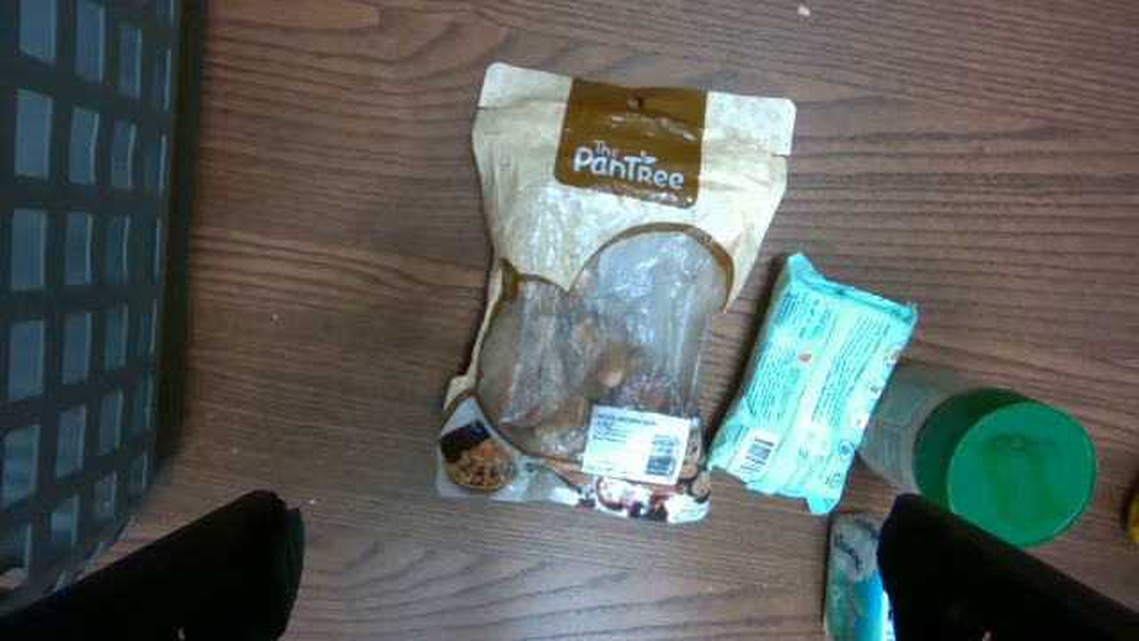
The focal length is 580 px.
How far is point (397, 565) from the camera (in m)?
0.328
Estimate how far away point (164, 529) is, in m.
0.321
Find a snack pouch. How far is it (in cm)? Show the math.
Location: (634, 175)
Edges: (585, 504), (638, 89)
Span in the image = sqrt((638 - 585)^2 + (504 - 89)^2) = 418 px
True span ≈ 21.4 cm
Depth = focal length * true span / span in the image = 580 * 21.4 / 418 = 29.7 cm
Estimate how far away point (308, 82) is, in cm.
29.6
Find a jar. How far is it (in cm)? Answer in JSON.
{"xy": [970, 446], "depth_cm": 24.3}
